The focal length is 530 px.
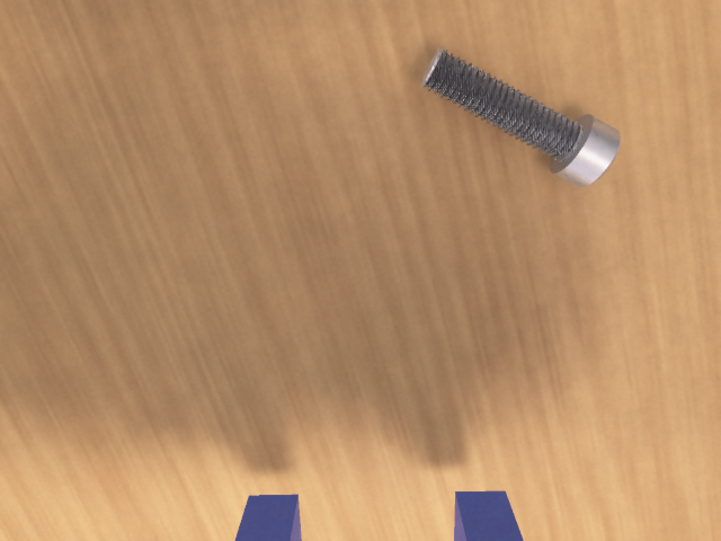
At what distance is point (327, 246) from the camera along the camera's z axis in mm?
113

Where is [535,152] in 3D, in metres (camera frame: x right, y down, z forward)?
(0.036, -0.024, 0.107)

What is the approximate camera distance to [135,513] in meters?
0.132

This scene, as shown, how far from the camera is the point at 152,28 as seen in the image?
0.329ft

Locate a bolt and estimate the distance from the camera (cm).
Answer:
[527,120], 9.7 cm

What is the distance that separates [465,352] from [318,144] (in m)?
0.056

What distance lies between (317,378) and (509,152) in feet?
0.214

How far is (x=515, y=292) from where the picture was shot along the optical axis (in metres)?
0.116

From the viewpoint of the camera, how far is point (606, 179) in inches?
4.30

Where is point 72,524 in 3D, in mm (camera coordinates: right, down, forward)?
(-73, 64, 133)

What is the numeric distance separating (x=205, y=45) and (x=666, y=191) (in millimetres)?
98

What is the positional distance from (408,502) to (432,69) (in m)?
0.101

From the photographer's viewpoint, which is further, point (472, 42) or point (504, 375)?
point (504, 375)

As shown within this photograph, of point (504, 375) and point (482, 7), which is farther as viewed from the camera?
point (504, 375)

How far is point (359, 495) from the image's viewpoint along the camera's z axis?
0.131 m

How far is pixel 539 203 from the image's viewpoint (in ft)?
0.362

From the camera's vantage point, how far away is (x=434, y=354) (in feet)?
0.395
